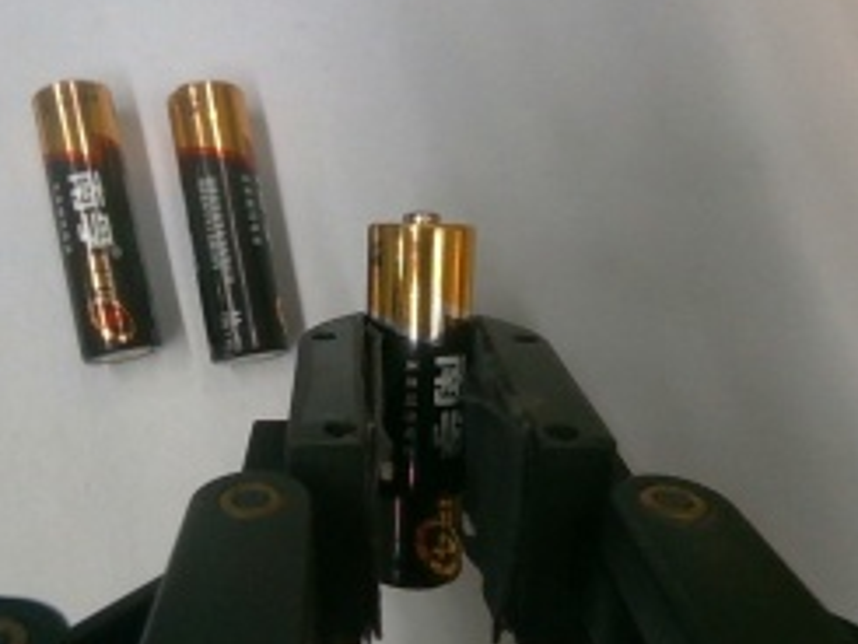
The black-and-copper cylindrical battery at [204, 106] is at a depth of 5 inches.
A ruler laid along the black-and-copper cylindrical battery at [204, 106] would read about 2 inches.
